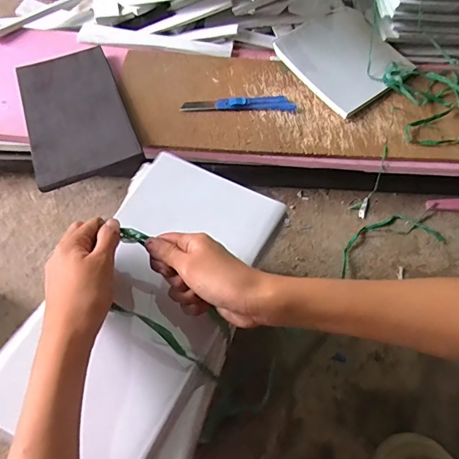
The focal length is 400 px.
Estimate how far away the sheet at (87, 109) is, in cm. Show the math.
Edges: (64, 55), (90, 177)
Physical size ≈ 20.2 cm
Size in pixels = √((90 - 64)² + (177 - 55)²) = 125 px
Distance = focal length · physical size / size in pixels = 400 · 20.2 / 125 = 64.6 cm
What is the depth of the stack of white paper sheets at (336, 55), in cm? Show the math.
Edges: (303, 23), (378, 97)
Physical size ≈ 18.6 cm
Size in pixels = √((378 - 303)² + (97 - 23)²) = 105 px
Distance = focal length · physical size / size in pixels = 400 · 18.6 / 105 = 70.9 cm
